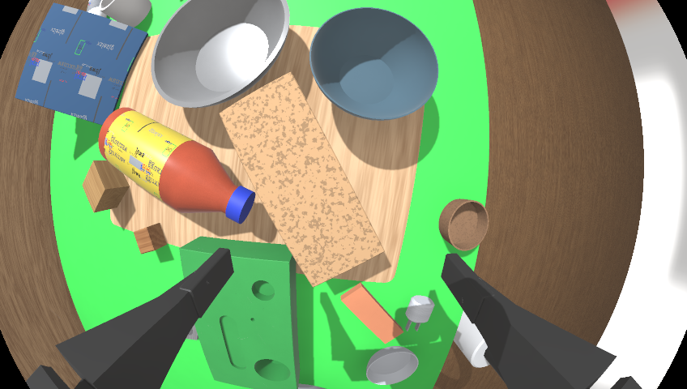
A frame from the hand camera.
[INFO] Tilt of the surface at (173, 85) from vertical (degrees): 26°
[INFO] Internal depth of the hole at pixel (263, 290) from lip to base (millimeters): 10 mm
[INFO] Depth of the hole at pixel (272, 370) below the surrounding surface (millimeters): 30 mm
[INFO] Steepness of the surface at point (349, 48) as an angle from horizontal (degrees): 50°
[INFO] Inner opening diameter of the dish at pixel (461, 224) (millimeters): 50 mm
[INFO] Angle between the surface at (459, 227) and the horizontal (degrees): 0°
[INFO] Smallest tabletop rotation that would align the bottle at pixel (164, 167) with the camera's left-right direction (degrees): 25°
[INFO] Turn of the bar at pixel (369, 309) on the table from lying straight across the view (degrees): 53°
